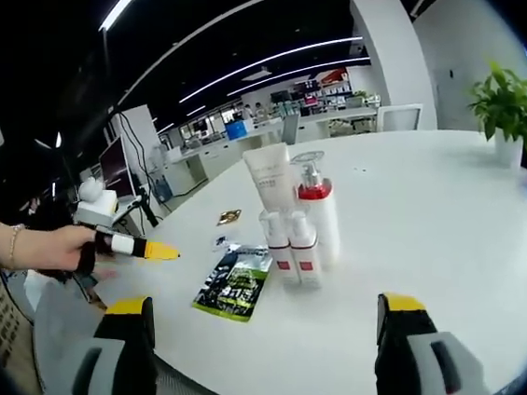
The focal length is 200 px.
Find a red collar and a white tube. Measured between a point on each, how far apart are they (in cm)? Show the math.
Red collar: pixel (315, 191), depth ≈ 22.2 cm
White tube: pixel (269, 178), depth ≈ 24.5 cm
Gap in the image plane ≈ 5.7 cm
Depth gap = 24.5 - 22.2 = 2.3 cm
Distance = √(gap in the image plane² + depth gap²) = √(5.7² + 2.3²) = 6.1 cm
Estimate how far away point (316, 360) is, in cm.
16.0
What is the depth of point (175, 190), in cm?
375.0
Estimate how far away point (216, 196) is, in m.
0.733
